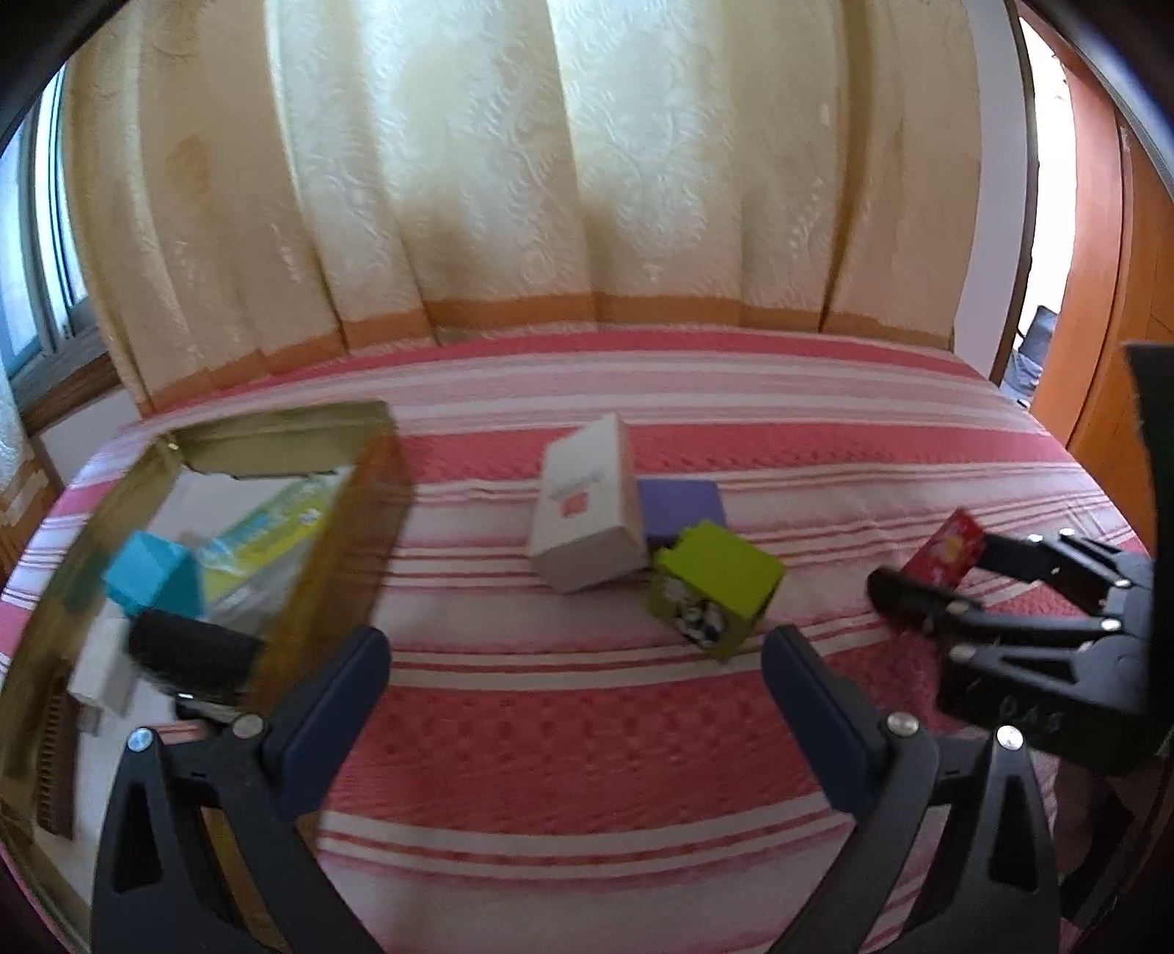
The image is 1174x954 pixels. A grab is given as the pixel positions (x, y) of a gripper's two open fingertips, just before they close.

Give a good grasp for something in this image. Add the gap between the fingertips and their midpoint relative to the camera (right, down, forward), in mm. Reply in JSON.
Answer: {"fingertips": [[696, 675], [790, 590]], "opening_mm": 58, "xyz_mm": [66, 48, 156]}

